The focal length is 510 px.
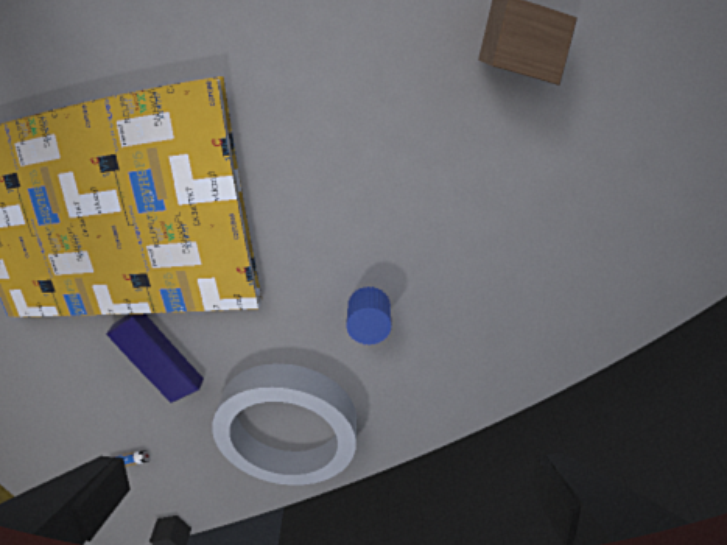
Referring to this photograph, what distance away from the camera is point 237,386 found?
32.1cm

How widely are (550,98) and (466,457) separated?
25.27 inches

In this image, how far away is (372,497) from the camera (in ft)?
2.618

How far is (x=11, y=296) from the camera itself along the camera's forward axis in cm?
29.6

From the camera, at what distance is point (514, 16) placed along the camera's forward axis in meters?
0.197

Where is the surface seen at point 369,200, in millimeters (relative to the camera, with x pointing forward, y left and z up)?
(275, -3, 39)

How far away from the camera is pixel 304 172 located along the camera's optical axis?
0.268 m

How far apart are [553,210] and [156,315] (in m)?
0.256

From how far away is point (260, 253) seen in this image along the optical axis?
292 millimetres

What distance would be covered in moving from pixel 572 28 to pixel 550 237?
0.409ft

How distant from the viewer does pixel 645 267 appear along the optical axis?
0.958 ft

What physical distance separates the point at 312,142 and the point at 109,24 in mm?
131

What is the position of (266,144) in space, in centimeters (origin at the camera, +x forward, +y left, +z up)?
(26.1, 5.1, 6.8)

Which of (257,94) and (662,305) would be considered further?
(662,305)

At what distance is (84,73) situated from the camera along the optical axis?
239 millimetres

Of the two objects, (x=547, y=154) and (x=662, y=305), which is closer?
(x=547, y=154)
